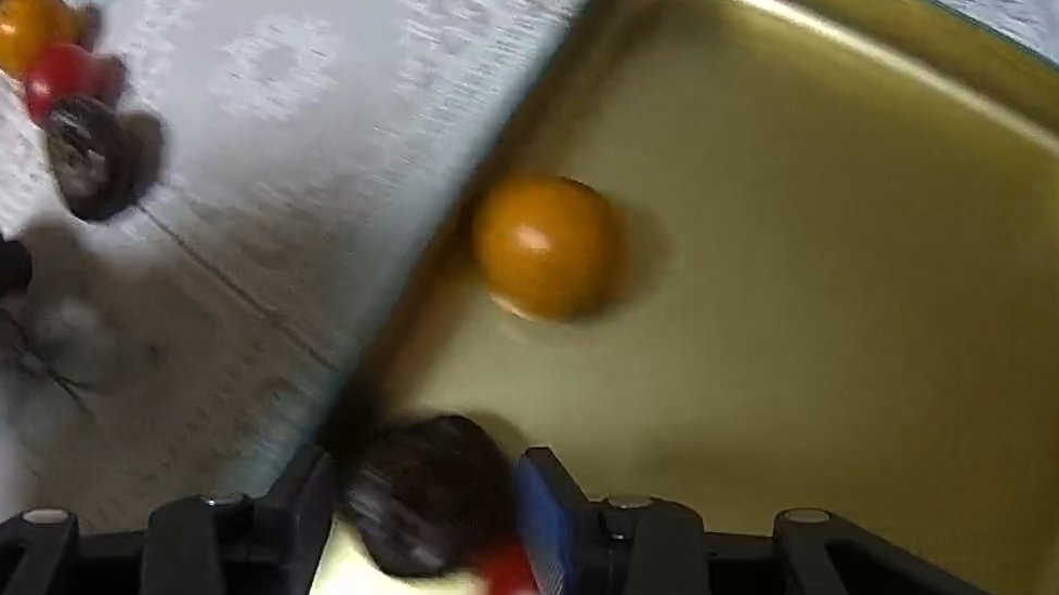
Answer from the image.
### Suppose someone pokes the gold tray seen at (898,303) so it slides left in the picture; does it go toward the centre or away from the centre of the frame?
Toward the centre.

### Suppose the image were accidentally flipped left-to-right. On which side of centre would the gold tray seen at (898,303) then be, right or left?
Left.

